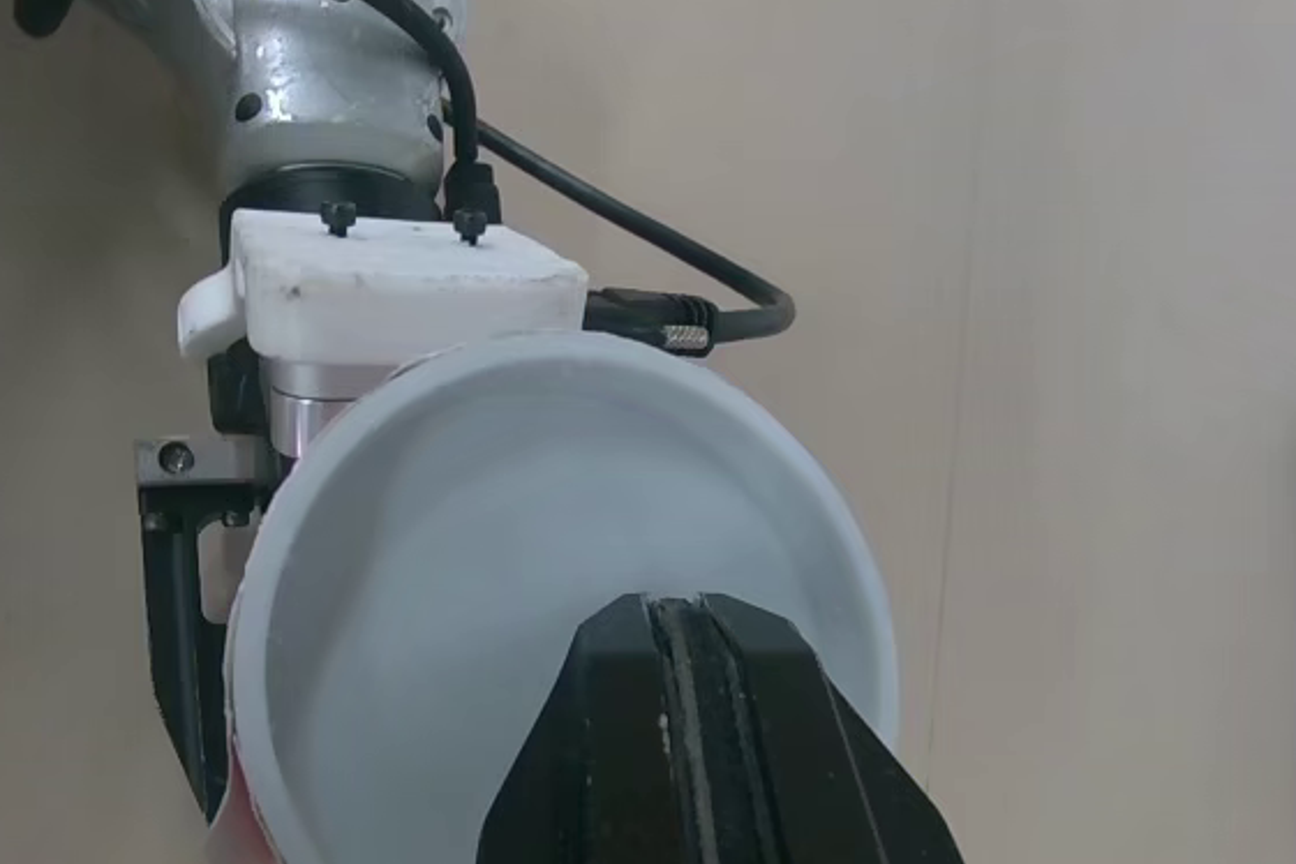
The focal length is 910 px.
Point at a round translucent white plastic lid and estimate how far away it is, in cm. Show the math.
Location: (537, 477)
Endpoints: (255, 798), (810, 457)
Size in the image = √((810 − 255)² + (798 − 457)²) = 651 px
Physical size ≈ 7.0 cm
Depth = focal length × physical size / size in the image = 910 × 7.0 / 651 = 9.8 cm
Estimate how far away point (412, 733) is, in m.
0.10
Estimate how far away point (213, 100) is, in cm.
18.6
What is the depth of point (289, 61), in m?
0.18
